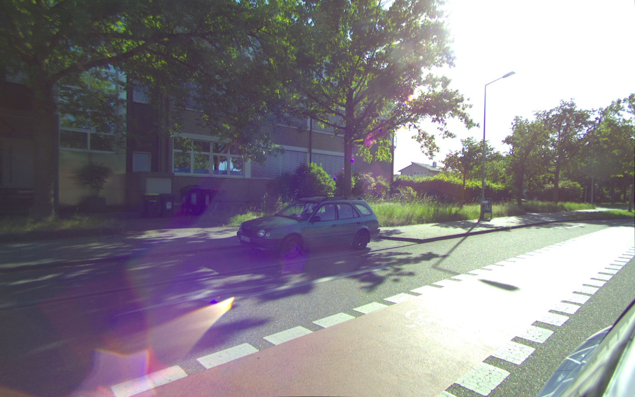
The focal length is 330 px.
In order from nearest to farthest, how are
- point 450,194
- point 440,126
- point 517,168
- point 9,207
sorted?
point 9,207 < point 440,126 < point 450,194 < point 517,168

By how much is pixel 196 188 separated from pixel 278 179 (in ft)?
17.9

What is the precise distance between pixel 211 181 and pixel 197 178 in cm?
83

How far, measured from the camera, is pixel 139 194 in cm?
1467

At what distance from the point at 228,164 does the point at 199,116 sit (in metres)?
11.4

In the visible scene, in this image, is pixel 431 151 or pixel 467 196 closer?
pixel 431 151

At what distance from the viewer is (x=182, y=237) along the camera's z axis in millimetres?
9374

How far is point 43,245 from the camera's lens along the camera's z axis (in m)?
7.58

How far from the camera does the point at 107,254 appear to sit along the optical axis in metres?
7.10

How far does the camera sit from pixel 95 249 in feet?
24.4

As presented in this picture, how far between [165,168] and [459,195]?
907 inches

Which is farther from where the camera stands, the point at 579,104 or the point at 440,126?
the point at 579,104

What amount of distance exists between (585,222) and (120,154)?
2638cm

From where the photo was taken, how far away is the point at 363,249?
30.1 feet

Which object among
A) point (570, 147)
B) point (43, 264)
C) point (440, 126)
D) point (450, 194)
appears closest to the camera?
point (43, 264)

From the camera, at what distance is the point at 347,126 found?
16.8 m

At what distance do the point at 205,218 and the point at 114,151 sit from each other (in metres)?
7.70

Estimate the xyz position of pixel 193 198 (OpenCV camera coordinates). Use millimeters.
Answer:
(-6035, 177, 16595)

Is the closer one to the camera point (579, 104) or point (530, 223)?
point (530, 223)

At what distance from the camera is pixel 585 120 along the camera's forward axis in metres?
36.0

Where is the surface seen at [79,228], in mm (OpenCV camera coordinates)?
(-6233, 871, 8741)

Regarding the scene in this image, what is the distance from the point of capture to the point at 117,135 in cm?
1692

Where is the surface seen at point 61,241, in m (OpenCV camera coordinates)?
(-6.26, 1.11, 8.16)
